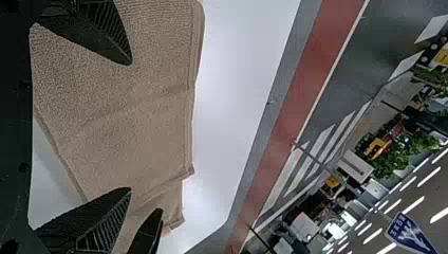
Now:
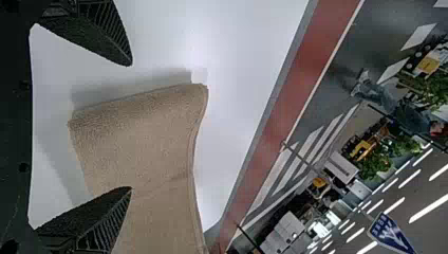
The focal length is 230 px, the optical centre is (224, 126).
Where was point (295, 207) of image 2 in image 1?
[308, 208]
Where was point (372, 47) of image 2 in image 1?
[383, 40]
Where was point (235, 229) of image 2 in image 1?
[247, 231]
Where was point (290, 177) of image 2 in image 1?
[302, 177]
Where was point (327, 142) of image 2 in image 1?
[339, 140]
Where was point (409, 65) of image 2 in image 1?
[424, 58]
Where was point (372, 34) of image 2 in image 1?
[383, 27]
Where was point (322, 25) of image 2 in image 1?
[330, 20]
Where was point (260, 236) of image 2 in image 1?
[273, 238]
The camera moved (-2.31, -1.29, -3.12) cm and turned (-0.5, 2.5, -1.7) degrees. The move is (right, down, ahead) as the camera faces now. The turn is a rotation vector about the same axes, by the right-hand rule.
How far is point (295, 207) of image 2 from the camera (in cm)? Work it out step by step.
Same point in image 1: (308, 208)
Lens distortion: small
With the camera's turn undone = (308, 208) rotated by (0.5, -2.5, 1.7) degrees = (294, 207)
Parallax in x = 294 - 295 = -1 px, too small to triangulate
Depth ~ 898.3 cm
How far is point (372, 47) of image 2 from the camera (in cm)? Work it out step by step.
Same point in image 1: (383, 40)
Lens distortion: small
With the camera's turn undone = (383, 40) rotated by (0.5, -2.5, 1.7) degrees = (371, 45)
Parallax in y = 45 - 47 = -2 px, too small to triangulate
Depth ~ 365.6 cm
